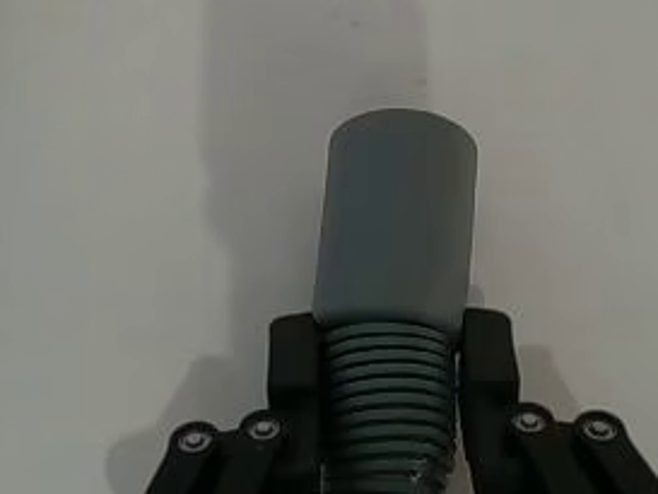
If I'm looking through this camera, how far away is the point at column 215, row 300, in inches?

6.4 inches

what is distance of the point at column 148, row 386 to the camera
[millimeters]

159 millimeters

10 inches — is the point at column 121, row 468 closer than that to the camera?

yes

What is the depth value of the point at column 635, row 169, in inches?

6.5 inches

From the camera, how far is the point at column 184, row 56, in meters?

0.178 meters

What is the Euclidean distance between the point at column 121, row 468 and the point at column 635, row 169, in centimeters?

10.1 centimeters

